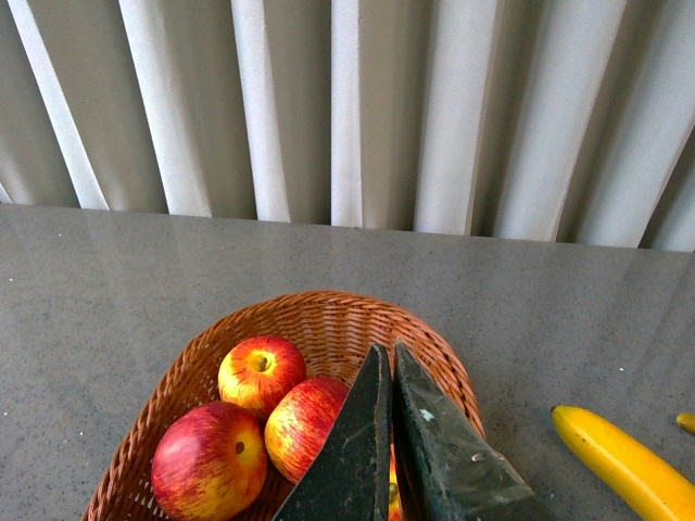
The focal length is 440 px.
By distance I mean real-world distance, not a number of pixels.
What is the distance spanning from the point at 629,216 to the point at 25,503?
0.75 m

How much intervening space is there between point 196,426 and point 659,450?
14.67 inches

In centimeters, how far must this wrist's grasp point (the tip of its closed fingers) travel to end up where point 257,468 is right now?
22.3

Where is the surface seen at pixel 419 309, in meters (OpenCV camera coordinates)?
(0.086, 0.051, 0.515)

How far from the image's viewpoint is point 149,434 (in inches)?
11.68

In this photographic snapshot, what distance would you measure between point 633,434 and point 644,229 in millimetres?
374

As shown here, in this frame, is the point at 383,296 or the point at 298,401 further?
the point at 383,296

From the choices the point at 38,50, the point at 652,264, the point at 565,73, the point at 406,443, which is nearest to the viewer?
the point at 406,443

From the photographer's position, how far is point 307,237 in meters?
0.66

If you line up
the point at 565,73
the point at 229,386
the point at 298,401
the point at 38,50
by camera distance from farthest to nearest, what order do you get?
the point at 38,50 > the point at 565,73 > the point at 229,386 > the point at 298,401

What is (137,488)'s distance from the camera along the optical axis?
0.896 feet

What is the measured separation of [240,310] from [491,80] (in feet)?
1.37

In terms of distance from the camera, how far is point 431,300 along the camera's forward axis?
1.747 feet

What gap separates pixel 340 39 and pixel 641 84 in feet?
1.23

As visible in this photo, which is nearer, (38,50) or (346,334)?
(346,334)

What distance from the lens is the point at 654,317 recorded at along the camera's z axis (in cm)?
51.1

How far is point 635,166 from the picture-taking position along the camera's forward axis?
1.893 feet

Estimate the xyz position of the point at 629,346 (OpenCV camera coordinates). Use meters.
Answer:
(0.308, 0.088, 0.469)

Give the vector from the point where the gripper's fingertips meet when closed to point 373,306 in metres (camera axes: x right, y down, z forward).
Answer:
(0.015, 0.015, 0.298)

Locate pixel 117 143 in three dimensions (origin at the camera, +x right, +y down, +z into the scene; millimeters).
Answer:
(-349, -187, 656)

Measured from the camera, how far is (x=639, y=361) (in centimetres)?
45.0

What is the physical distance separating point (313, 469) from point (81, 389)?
1.433 feet

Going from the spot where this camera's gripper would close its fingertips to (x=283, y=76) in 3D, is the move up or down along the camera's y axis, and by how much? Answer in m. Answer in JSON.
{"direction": "up", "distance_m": 0.267}

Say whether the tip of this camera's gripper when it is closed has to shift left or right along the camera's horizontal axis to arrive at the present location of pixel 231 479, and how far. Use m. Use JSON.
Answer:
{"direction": "left", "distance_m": 0.078}

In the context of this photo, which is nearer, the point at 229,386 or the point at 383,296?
the point at 229,386

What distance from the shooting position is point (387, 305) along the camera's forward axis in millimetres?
400

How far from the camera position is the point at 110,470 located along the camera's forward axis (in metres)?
0.27
